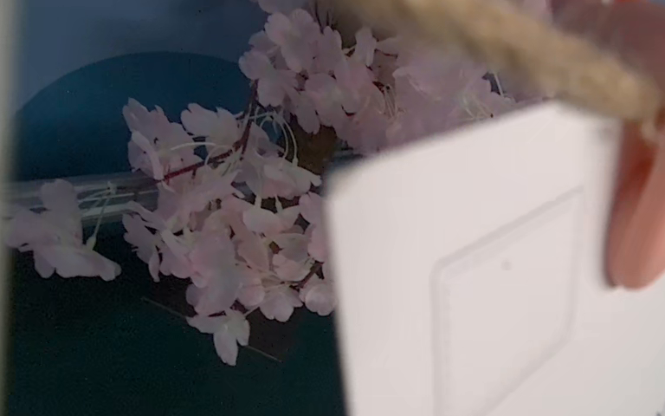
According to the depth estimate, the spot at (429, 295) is 4.8 centimeters from the camera.
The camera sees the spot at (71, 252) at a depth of 35.2 centimeters.
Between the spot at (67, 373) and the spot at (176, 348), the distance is 8.3 centimeters.
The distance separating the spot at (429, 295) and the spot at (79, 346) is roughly 53.7 centimeters.
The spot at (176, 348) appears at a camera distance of 56.4 centimeters.
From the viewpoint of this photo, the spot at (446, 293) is 4.9 centimeters away.
